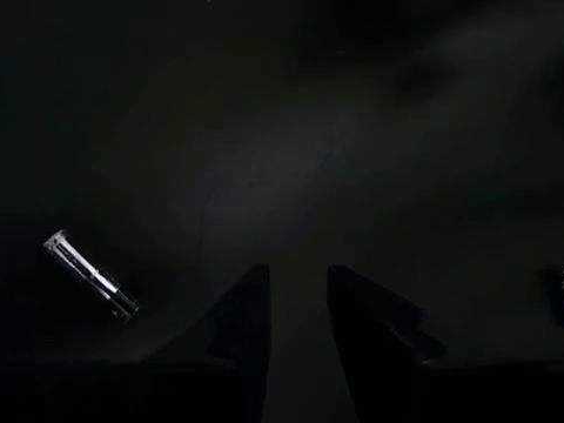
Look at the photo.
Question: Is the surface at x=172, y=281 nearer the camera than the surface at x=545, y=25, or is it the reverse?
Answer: surface at x=172, y=281

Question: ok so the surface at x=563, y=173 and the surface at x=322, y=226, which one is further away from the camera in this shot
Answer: surface at x=563, y=173

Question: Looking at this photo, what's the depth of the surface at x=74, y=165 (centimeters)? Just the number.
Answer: 14.9

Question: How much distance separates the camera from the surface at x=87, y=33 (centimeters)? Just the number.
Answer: 15.5

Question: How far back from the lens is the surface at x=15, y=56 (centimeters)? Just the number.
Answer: 14.2

